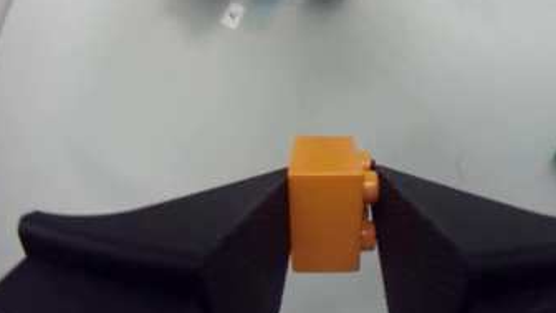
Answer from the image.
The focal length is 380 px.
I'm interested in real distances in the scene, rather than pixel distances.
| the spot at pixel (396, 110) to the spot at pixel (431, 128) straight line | 1.0 inches |
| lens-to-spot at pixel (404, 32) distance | 8.5 inches |
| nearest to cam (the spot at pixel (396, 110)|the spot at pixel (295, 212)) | the spot at pixel (295, 212) |
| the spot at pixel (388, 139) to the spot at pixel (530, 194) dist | 3.8 inches |
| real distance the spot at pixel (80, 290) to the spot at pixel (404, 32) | 8.8 inches |
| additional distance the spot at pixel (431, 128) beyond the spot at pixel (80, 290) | 6.6 inches |
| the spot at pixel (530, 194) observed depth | 7.5 inches |
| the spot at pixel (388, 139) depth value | 8.8 inches |
